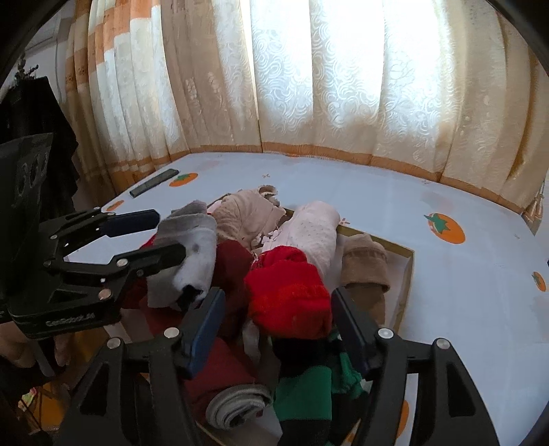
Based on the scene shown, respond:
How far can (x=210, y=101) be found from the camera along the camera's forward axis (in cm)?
47.6

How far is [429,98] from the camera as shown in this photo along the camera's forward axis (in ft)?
0.847

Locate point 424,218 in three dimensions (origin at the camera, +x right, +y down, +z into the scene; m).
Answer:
(0.228, -0.029, 0.269)

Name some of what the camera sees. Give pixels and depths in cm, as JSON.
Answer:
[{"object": "bright red underwear", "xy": [288, 295], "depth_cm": 11.5}, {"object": "green garment", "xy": [309, 388], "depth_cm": 9.7}]

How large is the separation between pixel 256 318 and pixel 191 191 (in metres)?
0.358

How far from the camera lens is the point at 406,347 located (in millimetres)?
61

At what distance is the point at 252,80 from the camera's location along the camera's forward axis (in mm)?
383

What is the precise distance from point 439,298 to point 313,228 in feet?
0.512

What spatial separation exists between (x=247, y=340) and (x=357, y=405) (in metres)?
0.091

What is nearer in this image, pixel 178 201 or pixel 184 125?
pixel 178 201

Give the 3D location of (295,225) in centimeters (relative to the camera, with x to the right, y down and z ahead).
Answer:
(1.7, -1.0, 19.3)

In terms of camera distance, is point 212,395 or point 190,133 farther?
point 190,133

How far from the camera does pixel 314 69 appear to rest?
1.048ft

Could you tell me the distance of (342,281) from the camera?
178 mm

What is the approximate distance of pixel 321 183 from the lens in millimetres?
371

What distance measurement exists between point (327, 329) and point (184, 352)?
8.2 cm

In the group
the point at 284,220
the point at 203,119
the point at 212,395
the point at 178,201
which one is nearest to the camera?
the point at 212,395

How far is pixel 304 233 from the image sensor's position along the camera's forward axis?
0.607ft
